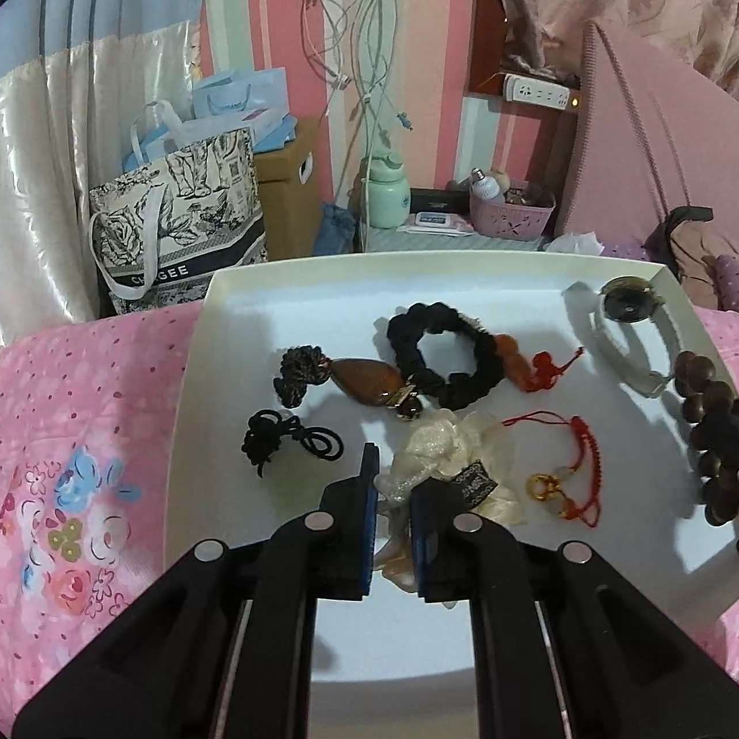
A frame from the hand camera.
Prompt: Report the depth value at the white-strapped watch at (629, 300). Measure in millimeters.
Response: 194 mm

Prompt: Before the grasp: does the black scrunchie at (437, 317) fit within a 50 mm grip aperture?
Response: no

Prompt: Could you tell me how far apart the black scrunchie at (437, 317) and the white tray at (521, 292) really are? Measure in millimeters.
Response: 72 mm

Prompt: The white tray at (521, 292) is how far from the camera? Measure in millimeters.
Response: 225 mm

